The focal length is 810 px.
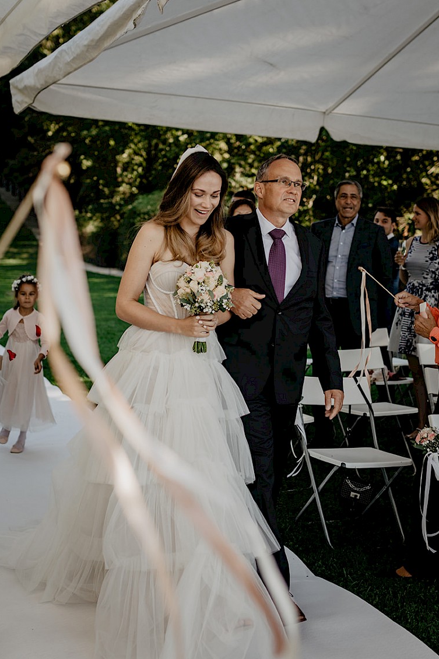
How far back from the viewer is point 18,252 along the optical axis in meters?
35.4

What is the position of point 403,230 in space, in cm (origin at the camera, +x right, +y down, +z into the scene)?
(327, -176, 1435)

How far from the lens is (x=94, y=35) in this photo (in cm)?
367

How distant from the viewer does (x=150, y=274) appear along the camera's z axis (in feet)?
13.1

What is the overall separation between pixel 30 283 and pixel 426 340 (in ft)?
12.7

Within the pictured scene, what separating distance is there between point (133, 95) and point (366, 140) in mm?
2106

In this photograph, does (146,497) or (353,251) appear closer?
(146,497)

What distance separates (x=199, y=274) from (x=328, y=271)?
4.10 metres

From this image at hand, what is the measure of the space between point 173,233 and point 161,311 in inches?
15.4

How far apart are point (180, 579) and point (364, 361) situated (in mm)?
3126

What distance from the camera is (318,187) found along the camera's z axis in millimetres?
19472

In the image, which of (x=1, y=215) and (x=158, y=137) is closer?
(x=158, y=137)

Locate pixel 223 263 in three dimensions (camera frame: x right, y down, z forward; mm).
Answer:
(21, -335, 4120)

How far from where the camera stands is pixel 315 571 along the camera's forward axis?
192 inches

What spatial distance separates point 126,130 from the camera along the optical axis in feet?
87.2

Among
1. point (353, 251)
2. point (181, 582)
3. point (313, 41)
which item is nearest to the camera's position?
point (181, 582)

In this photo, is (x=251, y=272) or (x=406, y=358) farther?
(x=406, y=358)

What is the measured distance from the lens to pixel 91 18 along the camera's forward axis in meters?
26.4

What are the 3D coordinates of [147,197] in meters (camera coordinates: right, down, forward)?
(-2.38, -4.36, 26.73)

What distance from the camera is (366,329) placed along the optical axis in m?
7.98

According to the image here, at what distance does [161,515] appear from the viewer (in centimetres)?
368

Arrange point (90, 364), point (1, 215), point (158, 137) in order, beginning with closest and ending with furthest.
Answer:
point (90, 364) → point (158, 137) → point (1, 215)

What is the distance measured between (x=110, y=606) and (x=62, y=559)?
0.75 m
